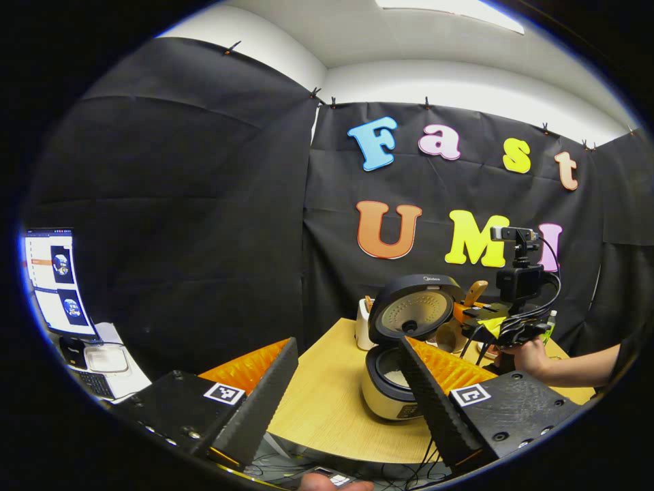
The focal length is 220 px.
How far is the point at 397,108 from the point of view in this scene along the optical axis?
0.956 m

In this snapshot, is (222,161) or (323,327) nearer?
(222,161)

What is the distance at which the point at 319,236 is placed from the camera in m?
1.115

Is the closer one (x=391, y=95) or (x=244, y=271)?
(x=244, y=271)

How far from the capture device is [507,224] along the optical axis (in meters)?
0.801

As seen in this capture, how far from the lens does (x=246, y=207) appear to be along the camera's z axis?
86.1cm

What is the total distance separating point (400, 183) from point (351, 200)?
0.268 metres

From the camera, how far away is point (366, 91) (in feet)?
3.653

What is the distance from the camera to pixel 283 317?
1058mm

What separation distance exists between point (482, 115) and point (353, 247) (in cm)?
115.3

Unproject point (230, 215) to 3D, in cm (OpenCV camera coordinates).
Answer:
(-39.2, -13.7, 81.1)

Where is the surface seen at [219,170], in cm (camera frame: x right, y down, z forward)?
(-42.6, -32.7, 72.7)

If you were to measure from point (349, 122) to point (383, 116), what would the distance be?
20.2cm

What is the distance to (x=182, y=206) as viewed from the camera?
2.098 feet

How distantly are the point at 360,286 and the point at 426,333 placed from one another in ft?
1.914

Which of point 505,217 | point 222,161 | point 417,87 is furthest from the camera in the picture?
point 417,87

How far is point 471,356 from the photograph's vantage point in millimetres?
586

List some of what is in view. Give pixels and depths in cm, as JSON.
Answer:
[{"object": "rice cooker", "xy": [392, 382], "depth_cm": 35.7}, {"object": "wooden table", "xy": [330, 402], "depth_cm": 42.6}]
